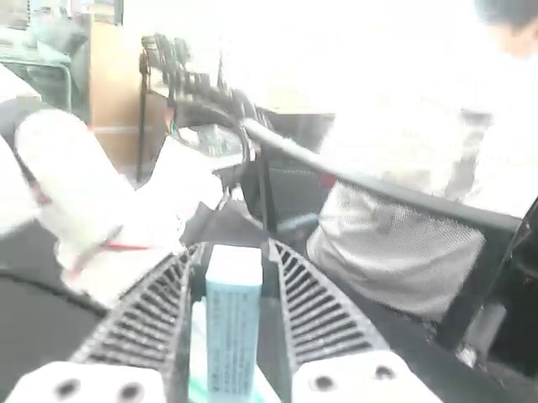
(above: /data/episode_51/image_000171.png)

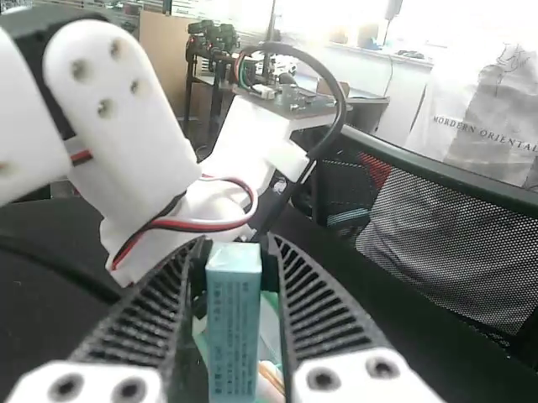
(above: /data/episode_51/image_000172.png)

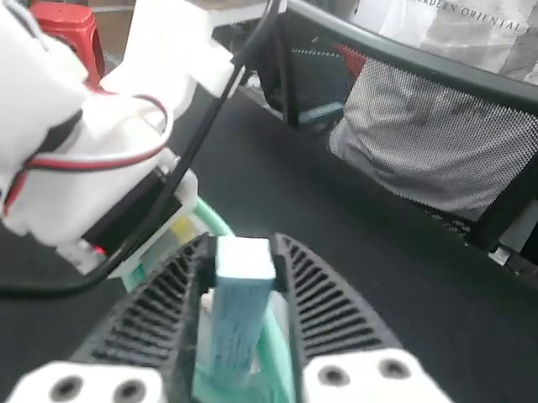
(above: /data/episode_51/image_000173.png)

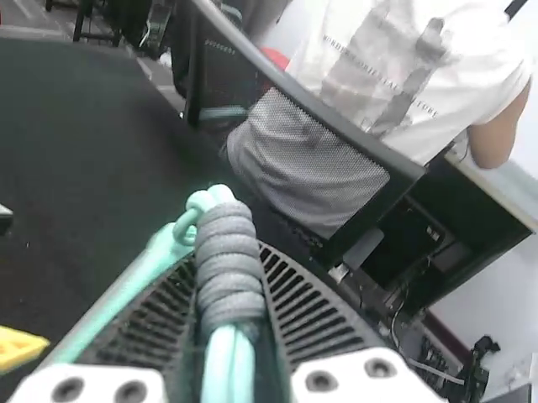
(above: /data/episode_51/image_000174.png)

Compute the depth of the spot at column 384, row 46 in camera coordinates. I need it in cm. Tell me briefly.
Close to 57.3 cm.

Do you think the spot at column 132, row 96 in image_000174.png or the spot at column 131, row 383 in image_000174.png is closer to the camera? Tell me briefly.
Closer: the spot at column 131, row 383 in image_000174.png

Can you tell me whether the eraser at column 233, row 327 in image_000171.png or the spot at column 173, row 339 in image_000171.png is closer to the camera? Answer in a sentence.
The spot at column 173, row 339 in image_000171.png is closer.

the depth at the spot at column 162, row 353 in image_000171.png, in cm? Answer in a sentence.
I'd estimate 8.6 cm.

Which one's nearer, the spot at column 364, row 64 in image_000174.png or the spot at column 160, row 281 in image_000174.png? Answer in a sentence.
That's the spot at column 160, row 281 in image_000174.png.

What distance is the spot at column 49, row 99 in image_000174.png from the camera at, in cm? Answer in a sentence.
The spot at column 49, row 99 in image_000174.png sits about 47.3 cm away.

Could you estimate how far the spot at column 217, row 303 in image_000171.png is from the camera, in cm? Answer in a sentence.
Its depth is about 12.7 cm.

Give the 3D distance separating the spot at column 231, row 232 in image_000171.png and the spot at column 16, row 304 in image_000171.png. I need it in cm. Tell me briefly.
29.5 cm or so.

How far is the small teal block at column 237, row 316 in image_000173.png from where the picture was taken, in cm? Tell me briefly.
About 13.3 cm from the camera.

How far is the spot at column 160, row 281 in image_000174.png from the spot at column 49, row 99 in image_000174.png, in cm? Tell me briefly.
About 47.1 cm apart.

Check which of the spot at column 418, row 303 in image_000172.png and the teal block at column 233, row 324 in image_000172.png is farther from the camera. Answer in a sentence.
The spot at column 418, row 303 in image_000172.png is the farther one.

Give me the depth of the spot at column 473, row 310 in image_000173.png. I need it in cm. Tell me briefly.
35.3 cm.

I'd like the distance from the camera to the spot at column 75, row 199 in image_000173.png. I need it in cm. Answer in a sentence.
That's 15.0 cm.

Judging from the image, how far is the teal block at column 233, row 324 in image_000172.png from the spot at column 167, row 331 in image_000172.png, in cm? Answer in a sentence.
My estimate is 4.1 cm.

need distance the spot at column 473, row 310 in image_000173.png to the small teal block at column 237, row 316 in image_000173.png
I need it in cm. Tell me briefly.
About 29.9 cm.

